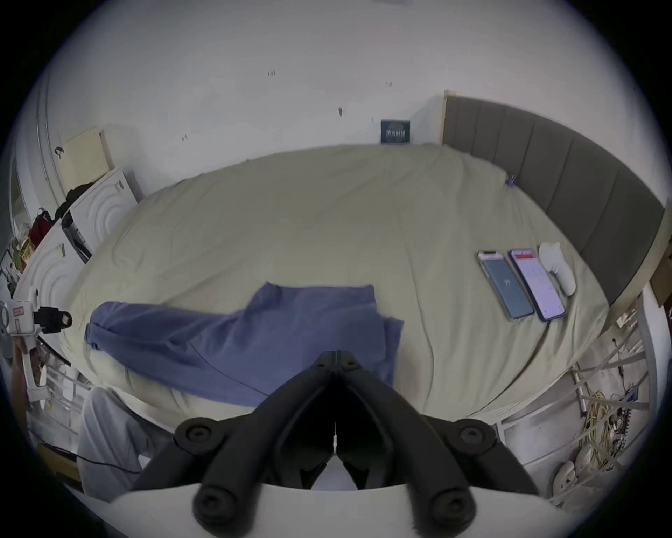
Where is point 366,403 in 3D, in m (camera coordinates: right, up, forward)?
(0.011, -0.050, 0.063)

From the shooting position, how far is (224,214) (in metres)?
0.516

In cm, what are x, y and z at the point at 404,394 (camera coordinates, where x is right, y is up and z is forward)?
(8.0, -14.6, 19.3)

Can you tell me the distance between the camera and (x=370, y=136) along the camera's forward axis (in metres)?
0.974

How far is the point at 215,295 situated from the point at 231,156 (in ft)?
3.573

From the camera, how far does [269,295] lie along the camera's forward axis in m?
0.294

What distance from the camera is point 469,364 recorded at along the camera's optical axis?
0.204 metres

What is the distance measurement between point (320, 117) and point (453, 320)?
1143 millimetres

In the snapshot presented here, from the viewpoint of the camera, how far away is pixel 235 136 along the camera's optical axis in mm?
901

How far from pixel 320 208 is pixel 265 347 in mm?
356

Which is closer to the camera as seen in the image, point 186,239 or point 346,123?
point 186,239

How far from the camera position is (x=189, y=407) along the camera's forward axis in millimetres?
185

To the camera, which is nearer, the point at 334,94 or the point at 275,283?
the point at 275,283

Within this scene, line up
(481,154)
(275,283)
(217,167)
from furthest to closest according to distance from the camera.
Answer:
(217,167), (481,154), (275,283)

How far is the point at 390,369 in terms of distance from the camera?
213 millimetres

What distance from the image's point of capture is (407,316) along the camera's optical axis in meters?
0.266

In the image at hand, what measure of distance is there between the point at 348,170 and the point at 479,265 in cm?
55.9

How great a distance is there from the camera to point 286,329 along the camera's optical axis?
258 mm

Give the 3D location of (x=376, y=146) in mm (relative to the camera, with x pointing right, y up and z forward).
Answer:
(226, 689, 968)

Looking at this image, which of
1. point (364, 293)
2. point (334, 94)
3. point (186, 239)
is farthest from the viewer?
point (334, 94)

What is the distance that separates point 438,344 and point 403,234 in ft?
0.777

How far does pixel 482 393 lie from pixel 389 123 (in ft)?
4.091

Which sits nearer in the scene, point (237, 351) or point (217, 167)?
point (237, 351)
